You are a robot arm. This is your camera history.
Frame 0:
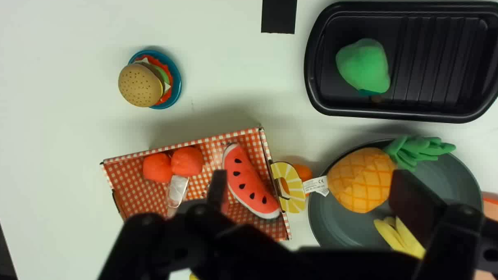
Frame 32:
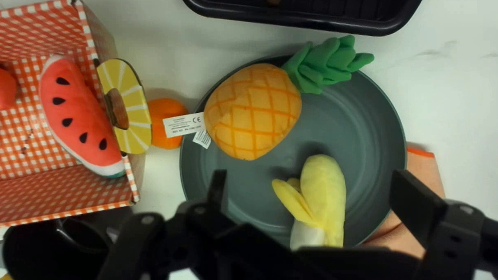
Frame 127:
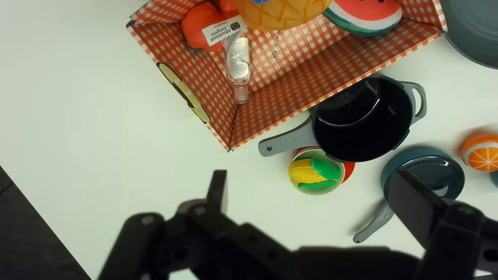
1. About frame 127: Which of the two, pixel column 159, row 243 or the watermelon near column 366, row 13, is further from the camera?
The watermelon near column 366, row 13
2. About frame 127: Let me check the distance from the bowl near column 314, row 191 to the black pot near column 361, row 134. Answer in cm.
About 10.8 centimetres
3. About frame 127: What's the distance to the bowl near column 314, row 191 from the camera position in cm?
About 45.1 centimetres
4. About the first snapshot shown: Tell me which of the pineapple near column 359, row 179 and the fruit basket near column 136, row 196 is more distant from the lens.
The fruit basket
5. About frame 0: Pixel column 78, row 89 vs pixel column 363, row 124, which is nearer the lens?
Pixel column 363, row 124
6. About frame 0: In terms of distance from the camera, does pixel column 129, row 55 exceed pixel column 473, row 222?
Yes
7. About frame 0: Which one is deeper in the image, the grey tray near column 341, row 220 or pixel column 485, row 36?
The grey tray near column 341, row 220
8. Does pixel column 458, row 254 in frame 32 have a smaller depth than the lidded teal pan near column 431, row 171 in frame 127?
Yes
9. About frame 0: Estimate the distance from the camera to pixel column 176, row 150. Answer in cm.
About 50.4 centimetres
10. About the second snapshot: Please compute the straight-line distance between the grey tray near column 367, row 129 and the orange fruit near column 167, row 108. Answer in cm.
About 22.7 centimetres
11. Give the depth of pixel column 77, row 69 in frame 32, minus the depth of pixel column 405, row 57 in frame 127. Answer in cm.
-9.4 centimetres
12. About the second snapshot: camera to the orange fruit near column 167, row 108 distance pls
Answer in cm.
About 31.6 centimetres
